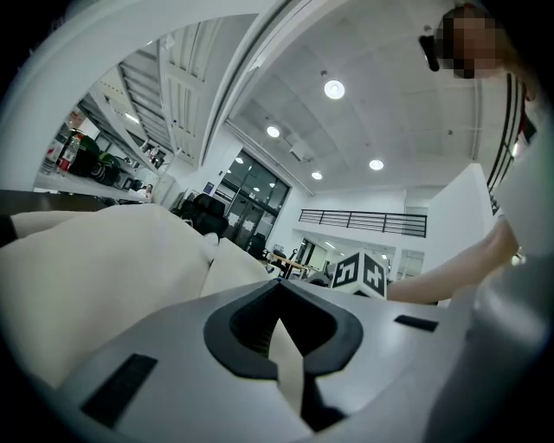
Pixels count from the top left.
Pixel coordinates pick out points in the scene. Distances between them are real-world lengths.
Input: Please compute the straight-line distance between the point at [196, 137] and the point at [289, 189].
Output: My estimate is 17.4 ft.
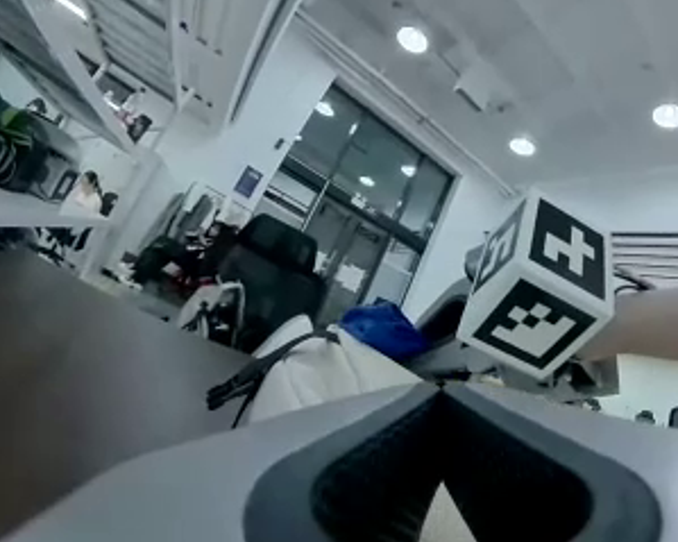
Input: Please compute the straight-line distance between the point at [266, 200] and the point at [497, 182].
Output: My estimate is 16.0 ft.
